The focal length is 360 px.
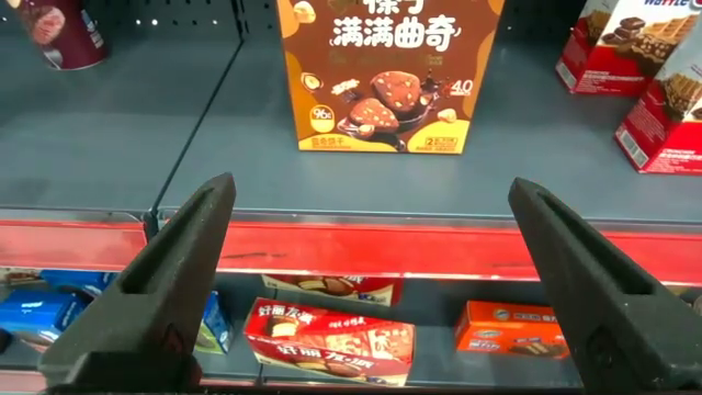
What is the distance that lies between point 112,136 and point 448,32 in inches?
11.92

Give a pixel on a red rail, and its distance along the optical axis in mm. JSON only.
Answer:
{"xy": [440, 247], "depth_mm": 257}

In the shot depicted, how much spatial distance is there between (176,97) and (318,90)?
0.646 ft

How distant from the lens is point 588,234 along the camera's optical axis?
0.303 feet

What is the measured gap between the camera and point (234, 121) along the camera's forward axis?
0.341m

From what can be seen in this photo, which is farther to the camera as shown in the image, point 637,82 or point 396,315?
point 396,315

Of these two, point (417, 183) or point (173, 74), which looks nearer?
point (417, 183)

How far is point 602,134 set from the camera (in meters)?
0.318

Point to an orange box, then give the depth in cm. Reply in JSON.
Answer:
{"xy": [383, 71], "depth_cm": 24.7}

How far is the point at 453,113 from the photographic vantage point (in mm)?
269

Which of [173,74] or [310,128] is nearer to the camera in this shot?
[310,128]

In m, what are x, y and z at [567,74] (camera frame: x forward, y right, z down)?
(0.369, 0.225, -0.127)

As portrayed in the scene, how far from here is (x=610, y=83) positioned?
0.351 m

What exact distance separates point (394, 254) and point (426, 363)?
0.421m

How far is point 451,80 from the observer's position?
24.9 cm

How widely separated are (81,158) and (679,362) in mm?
385

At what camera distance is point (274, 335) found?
20.49 inches

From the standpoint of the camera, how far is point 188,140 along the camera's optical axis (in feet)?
1.061

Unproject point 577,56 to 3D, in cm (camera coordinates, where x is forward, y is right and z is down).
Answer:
(35.2, 22.5, -13.9)
